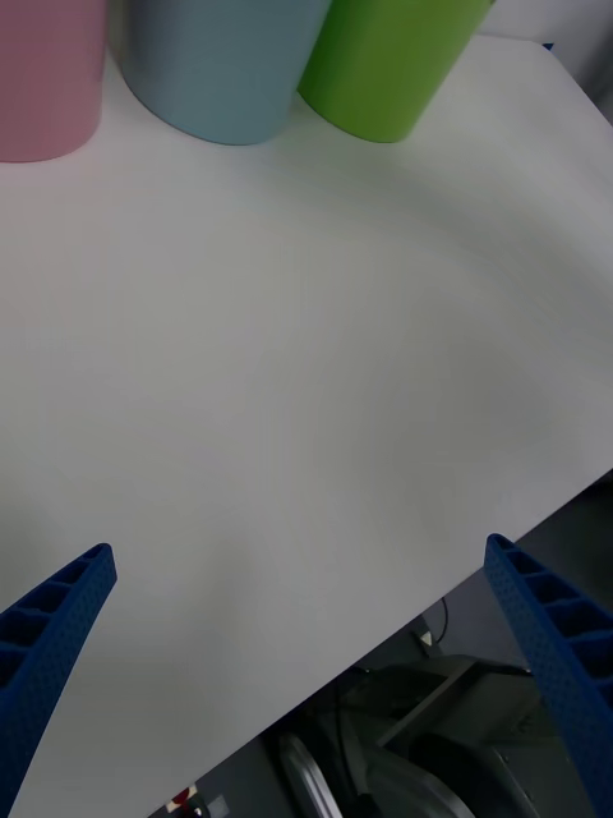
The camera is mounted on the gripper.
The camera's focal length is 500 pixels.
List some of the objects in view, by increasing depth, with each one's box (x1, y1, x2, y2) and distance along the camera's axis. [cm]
- pink cup: [0, 0, 106, 162], 29.6 cm
- blue cup: [121, 0, 331, 144], 37.6 cm
- green cup: [299, 0, 493, 142], 45.3 cm

